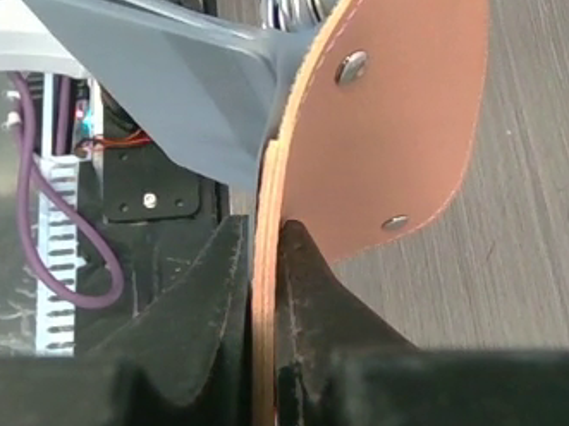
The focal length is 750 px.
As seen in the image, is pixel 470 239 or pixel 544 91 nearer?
pixel 470 239

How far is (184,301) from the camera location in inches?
3.94

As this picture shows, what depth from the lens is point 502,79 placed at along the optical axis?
0.58 m

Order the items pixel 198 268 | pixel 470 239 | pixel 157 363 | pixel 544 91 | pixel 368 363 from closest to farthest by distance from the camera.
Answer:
1. pixel 368 363
2. pixel 157 363
3. pixel 198 268
4. pixel 470 239
5. pixel 544 91

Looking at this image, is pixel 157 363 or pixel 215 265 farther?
pixel 215 265

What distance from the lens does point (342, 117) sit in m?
0.12

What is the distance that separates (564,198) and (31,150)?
0.40m

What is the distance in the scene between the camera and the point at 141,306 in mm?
523

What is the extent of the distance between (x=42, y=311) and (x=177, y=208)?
0.385 feet

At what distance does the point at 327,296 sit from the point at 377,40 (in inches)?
1.65

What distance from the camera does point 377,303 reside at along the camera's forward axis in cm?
52.8

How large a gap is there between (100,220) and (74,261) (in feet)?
0.11

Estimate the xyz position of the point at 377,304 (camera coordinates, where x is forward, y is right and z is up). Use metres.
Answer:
(0.528, 0.065, -0.063)

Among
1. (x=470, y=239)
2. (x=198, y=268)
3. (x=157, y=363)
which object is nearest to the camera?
(x=157, y=363)

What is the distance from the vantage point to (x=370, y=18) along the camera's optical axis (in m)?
0.11

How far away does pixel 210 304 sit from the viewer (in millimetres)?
98

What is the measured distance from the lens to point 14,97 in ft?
1.87

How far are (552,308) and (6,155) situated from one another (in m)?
0.41

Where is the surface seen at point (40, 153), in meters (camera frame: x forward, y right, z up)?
(0.558, -0.184, 0.045)

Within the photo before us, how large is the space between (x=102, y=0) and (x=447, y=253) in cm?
44.3

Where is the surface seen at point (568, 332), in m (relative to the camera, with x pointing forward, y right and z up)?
(0.523, 0.195, -0.081)

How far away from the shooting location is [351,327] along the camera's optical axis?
90 millimetres

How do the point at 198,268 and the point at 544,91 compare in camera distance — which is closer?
the point at 198,268
